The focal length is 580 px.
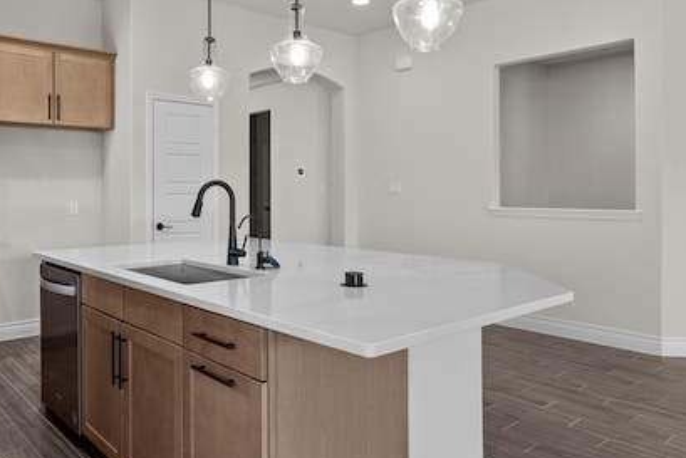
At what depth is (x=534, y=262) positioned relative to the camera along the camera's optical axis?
4992 millimetres

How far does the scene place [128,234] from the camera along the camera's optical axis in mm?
4507

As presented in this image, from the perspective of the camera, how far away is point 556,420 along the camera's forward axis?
124 inches

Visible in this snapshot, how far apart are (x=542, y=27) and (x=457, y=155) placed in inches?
50.5

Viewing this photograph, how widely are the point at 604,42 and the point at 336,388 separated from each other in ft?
12.9

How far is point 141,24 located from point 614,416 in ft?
13.7

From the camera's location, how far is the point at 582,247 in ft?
15.5

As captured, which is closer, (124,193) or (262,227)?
(124,193)

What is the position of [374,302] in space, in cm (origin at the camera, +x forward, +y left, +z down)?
(173, -9, 21)

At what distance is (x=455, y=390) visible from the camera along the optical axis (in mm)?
2152

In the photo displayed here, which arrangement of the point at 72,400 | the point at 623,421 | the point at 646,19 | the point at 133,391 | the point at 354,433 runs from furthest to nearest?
the point at 646,19 → the point at 623,421 → the point at 72,400 → the point at 133,391 → the point at 354,433

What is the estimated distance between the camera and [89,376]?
2.53 metres

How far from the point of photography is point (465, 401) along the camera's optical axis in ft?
7.22

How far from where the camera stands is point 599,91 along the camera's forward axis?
254 inches

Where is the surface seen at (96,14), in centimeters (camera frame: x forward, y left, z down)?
(479, 214, -187)

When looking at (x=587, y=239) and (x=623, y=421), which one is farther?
(x=587, y=239)

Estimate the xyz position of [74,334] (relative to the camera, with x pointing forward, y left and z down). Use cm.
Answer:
(261, 123, 48)

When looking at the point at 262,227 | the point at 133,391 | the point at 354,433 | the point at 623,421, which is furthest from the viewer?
the point at 262,227

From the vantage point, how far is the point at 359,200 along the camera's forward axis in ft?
21.0

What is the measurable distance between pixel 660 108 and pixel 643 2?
2.56ft

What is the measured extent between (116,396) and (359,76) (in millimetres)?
4769

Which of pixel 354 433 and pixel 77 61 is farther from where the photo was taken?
pixel 77 61

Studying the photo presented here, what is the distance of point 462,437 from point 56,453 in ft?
5.84
